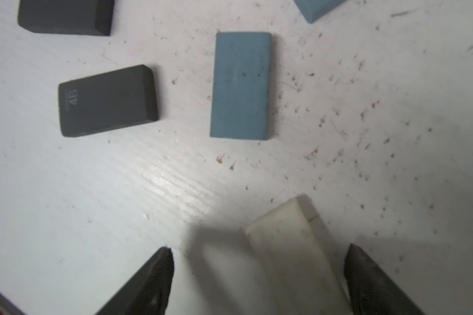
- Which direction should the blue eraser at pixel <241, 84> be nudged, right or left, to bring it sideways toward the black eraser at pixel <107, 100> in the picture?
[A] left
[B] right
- A
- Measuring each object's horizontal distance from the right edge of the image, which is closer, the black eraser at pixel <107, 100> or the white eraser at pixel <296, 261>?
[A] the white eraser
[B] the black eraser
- A
